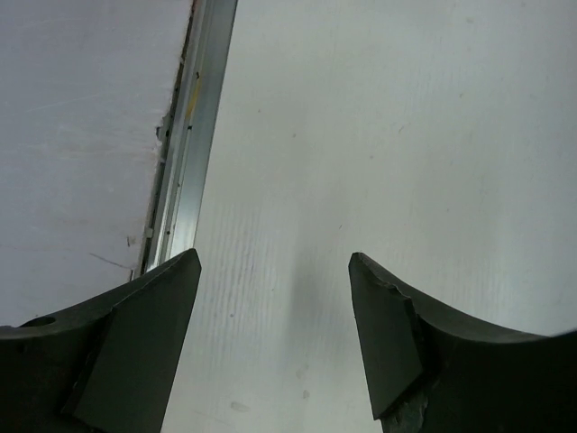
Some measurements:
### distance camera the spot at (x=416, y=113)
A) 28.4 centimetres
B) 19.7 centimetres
A)

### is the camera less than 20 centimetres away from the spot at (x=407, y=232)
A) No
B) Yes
A)

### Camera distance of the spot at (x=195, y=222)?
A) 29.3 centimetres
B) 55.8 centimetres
A)

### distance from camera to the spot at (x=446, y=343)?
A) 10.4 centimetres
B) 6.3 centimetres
B)

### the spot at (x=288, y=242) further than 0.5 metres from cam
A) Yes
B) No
B)

